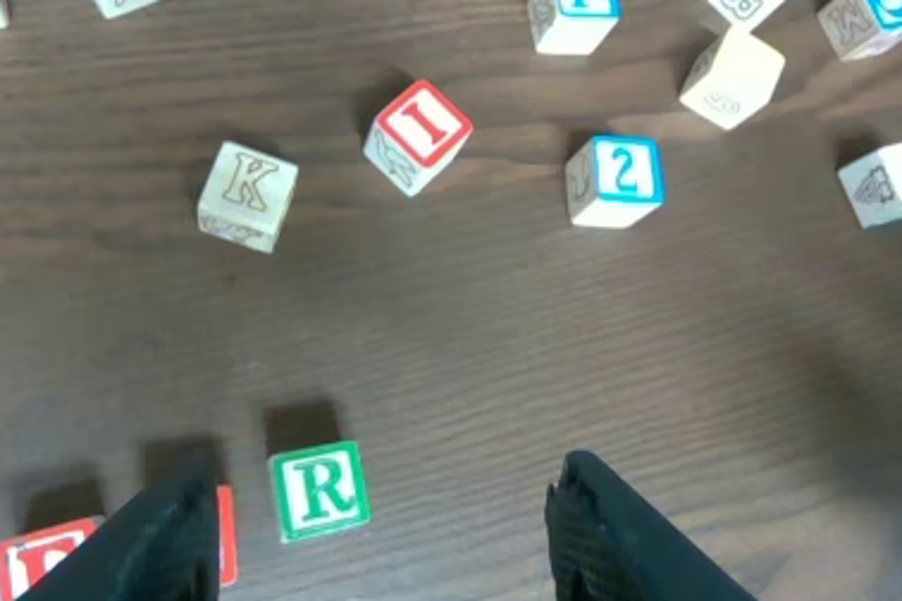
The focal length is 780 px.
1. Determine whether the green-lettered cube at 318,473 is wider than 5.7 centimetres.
no
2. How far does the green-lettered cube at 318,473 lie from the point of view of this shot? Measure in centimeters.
26.2 centimetres
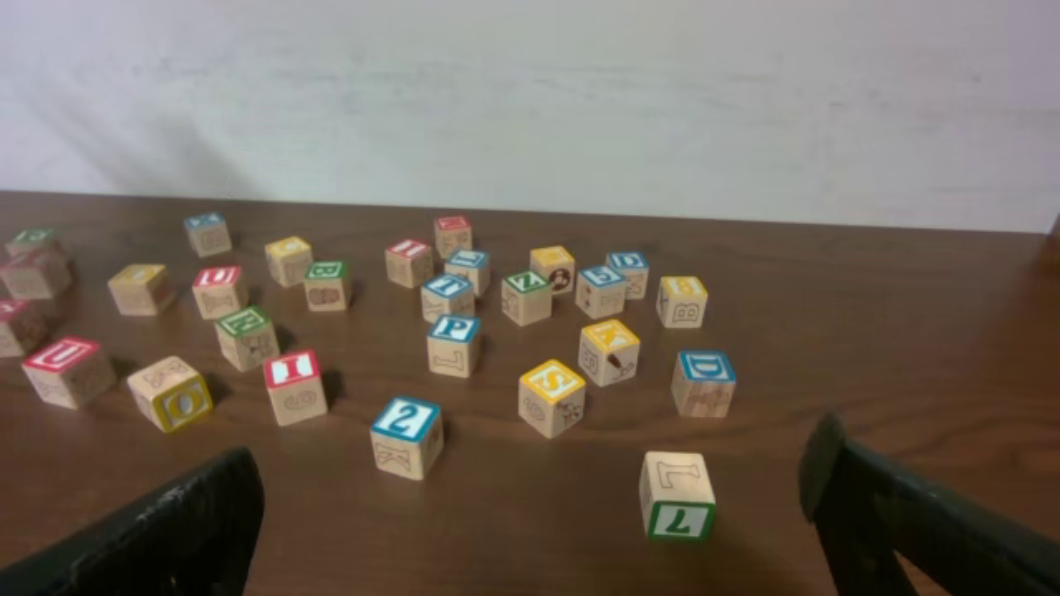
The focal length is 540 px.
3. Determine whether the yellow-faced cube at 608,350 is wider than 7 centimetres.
no
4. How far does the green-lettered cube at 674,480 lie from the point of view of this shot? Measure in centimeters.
25.5 centimetres
